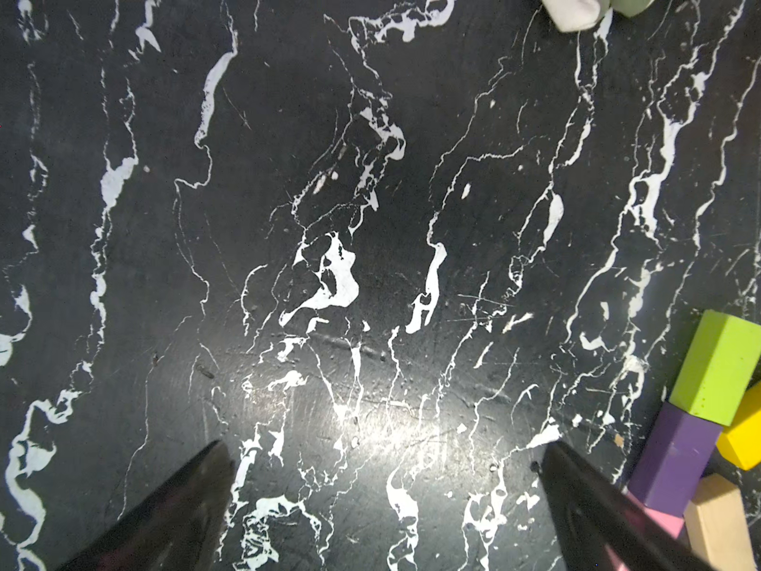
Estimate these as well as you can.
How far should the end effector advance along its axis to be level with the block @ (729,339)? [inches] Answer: 3.6 in
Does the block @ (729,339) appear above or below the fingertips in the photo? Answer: Above
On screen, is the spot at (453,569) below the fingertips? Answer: Yes
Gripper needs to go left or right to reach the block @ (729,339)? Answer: Right
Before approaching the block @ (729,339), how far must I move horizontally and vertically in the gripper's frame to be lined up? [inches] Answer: Right by 7.9 in / down by 1.0 in
